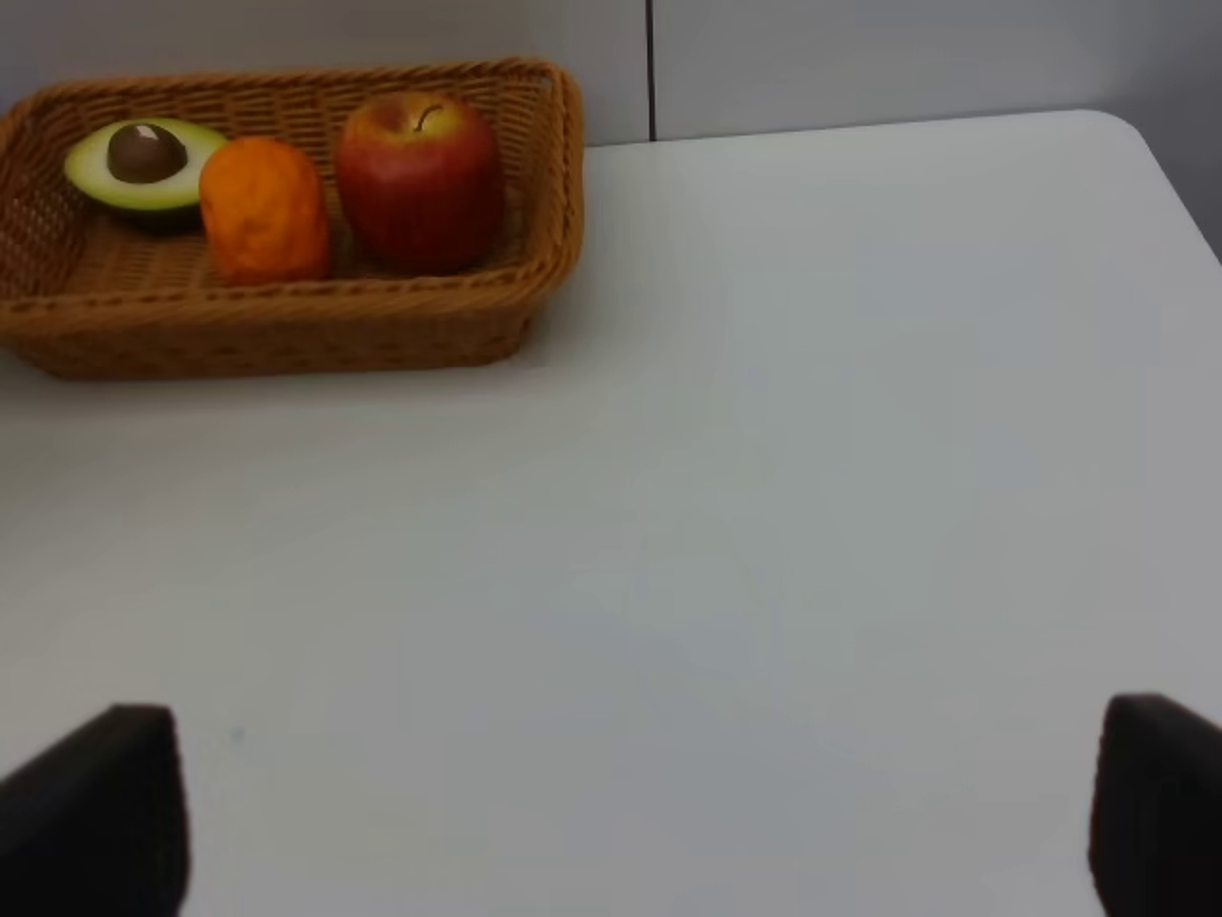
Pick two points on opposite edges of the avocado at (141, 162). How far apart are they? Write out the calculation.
Physical size ≈ 5.4 cm
Edge pixels: (123, 218), (156, 119)
Apparent size = √((156 - 123)² + (218 - 119)²) = 104 px
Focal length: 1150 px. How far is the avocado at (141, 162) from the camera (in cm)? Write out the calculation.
Depth = focal length · physical size / apparent size = 1150 · 5.4 / 104 = 59.7 cm
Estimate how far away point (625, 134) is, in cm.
66.8
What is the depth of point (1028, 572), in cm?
45.2
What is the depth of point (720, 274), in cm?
59.3
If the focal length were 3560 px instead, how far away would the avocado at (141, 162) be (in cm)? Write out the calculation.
Depth = focal length · physical size / apparent size = 3560 · 5.4 / 104 = 184.8 cm
